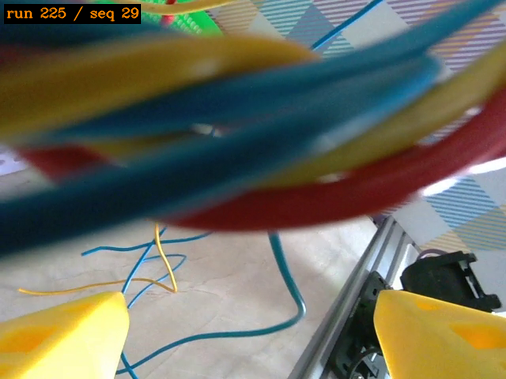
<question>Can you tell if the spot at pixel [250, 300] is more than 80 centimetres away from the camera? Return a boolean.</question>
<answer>False</answer>
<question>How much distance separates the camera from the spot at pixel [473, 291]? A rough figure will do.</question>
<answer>Approximately 30 centimetres.</answer>
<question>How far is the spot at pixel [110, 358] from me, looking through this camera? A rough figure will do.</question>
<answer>Approximately 8 centimetres.</answer>
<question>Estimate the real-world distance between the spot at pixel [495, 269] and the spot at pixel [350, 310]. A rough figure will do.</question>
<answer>Approximately 17 centimetres.</answer>
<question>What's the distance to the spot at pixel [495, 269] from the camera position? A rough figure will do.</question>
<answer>Approximately 31 centimetres.</answer>
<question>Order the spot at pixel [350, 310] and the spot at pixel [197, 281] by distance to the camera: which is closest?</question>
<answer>The spot at pixel [197, 281].</answer>
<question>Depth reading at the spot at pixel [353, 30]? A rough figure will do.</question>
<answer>Approximately 59 centimetres.</answer>
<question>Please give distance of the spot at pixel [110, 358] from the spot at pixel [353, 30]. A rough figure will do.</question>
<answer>Approximately 67 centimetres.</answer>
